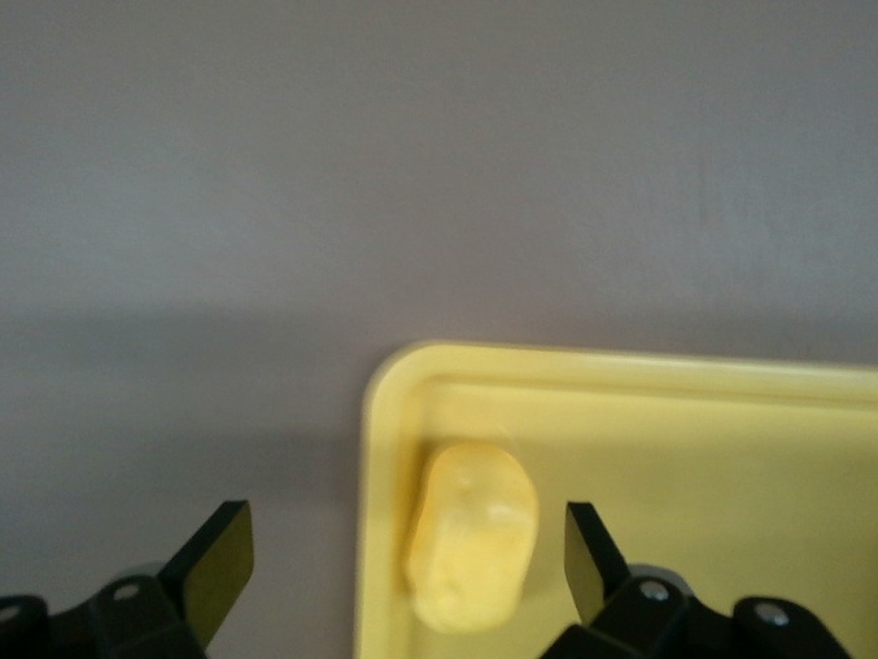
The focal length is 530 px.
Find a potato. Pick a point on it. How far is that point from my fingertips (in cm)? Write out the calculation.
Where the fingertips would meet: at (409, 536), depth ≈ 16.4 cm
Potato: at (472, 534), depth ≈ 25.5 cm
Ahead = object depth - fingertip depth = 25.5 - 16.4 = 9.1 cm
Right of the fingertips ≈ 2.5 cm
Down from the fingertips ≈ 3.4 cm
Total distance = sqrt(ahead^2 + right^2 + down^2) = sqrt(9.1^2 + 2.5^2 + 3.4^2) = 10.0 cm
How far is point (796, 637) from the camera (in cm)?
9.0
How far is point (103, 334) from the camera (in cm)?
30.0
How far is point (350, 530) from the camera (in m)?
0.303
